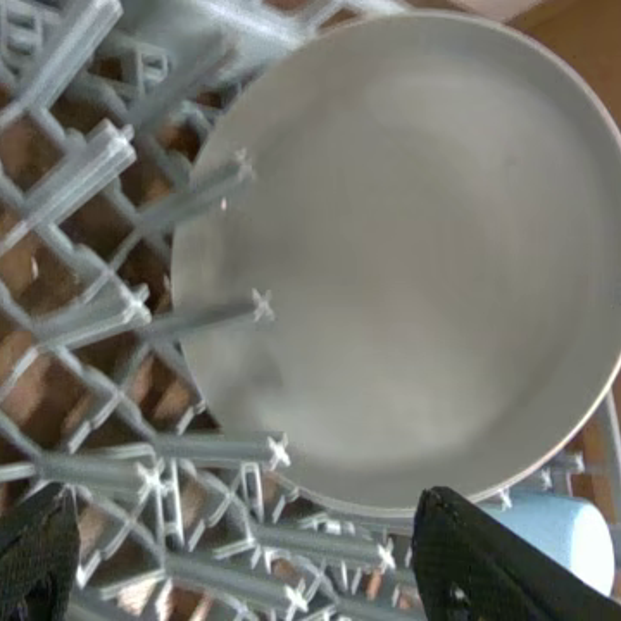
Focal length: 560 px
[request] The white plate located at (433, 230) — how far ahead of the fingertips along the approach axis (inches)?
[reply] 6.4 in in the pointing direction.
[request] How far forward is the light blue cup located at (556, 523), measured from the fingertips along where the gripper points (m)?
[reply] Something like 0.173 m.
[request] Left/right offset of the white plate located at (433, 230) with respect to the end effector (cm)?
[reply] 8.0 cm to the right or so.
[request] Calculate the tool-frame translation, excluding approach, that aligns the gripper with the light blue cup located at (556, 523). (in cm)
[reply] Move the gripper 18.0 cm to the right and 17.7 cm down.
